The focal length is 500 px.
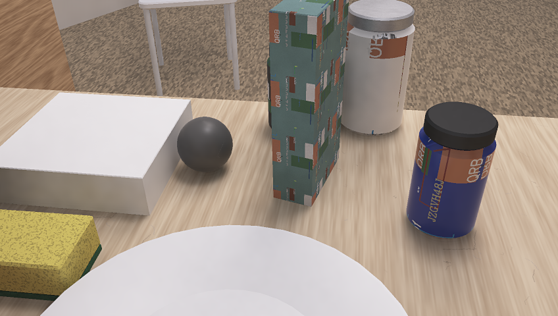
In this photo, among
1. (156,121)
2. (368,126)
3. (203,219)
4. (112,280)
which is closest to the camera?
(112,280)

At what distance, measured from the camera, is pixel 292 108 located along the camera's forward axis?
1.387 feet

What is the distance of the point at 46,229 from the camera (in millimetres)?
397

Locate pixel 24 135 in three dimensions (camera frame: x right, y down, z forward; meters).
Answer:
(-0.256, -0.022, 0.503)

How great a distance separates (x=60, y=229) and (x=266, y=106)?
31.3 cm

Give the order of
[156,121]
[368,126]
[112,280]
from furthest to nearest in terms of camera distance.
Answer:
[368,126]
[156,121]
[112,280]

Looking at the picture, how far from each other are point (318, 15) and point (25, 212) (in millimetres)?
286

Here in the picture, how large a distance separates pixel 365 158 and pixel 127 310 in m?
0.289

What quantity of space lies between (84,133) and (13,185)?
0.082 m

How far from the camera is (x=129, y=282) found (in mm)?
383

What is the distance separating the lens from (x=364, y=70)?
0.530 meters

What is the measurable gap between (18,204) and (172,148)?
155 mm

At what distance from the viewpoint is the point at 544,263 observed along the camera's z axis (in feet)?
1.350

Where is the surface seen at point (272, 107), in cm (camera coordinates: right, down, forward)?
(-0.5, -4.3, 43.0)

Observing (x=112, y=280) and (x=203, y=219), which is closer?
(x=112, y=280)

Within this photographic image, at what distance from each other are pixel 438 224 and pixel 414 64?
246.0cm

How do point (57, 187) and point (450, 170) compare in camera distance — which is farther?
point (57, 187)

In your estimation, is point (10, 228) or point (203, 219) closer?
point (10, 228)

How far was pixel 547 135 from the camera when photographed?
1.879 feet

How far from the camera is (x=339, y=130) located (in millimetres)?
514

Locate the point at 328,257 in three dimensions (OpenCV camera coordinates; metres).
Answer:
(0.039, 0.078, 0.396)

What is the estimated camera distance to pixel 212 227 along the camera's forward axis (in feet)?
1.392

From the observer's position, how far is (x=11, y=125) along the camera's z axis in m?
0.609
